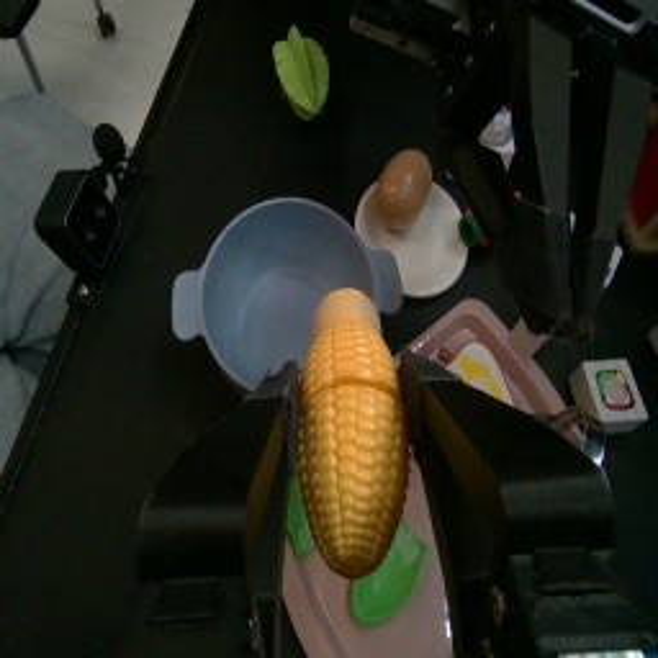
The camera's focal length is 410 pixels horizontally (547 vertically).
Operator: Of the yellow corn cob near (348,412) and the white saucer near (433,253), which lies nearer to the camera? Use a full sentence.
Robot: Between the white saucer near (433,253) and the yellow corn cob near (348,412), the nearer to the camera turns out to be the yellow corn cob.
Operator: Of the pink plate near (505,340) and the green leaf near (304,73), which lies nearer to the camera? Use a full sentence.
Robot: Between the green leaf near (304,73) and the pink plate near (505,340), the nearer to the camera turns out to be the pink plate.
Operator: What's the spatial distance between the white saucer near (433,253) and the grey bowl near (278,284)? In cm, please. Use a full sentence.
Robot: The distance of the white saucer near (433,253) from the grey bowl near (278,284) is about 13.2 centimeters.
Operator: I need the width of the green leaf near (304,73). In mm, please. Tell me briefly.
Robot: The green leaf near (304,73) is approximately 50 millimeters in width.
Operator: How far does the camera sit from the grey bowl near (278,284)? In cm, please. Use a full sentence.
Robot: The distance from the camera to the grey bowl near (278,284) is 32.5 centimeters.
